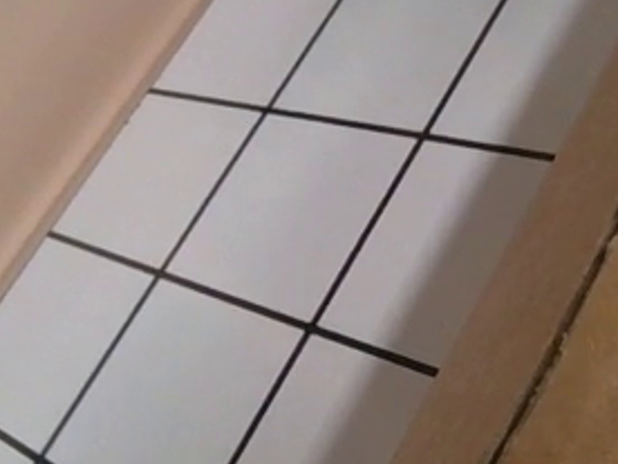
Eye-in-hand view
Question: depth of the point at [144, 122]
I need it in millimetres. Number only.
Answer: 511

Question: Work out how far the point at [435, 25] is from the camera's viewpoint. I need it in millimetres. Number only.
Answer: 431

Question: Depth estimate for the point at [36, 153], please. I need it in millimetres. Number only.
Answer: 526

Question: distance camera the point at [540, 63]
I need it in millimetres. Number only.
Answer: 380

